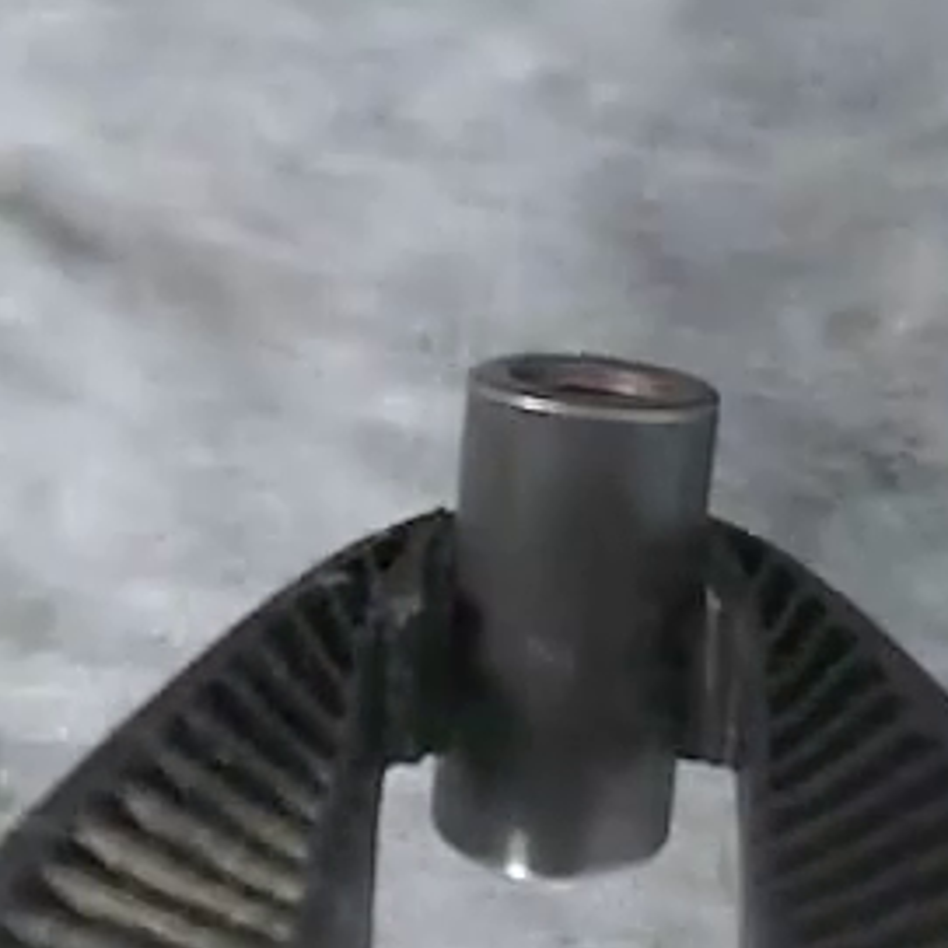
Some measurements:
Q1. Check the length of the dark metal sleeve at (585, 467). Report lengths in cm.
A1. About 3.7 cm, I think.

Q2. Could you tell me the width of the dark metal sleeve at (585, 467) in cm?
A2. The dark metal sleeve at (585, 467): about 1.6 cm.

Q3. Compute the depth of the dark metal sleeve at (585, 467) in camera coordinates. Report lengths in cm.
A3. 10.9 cm from the camera.

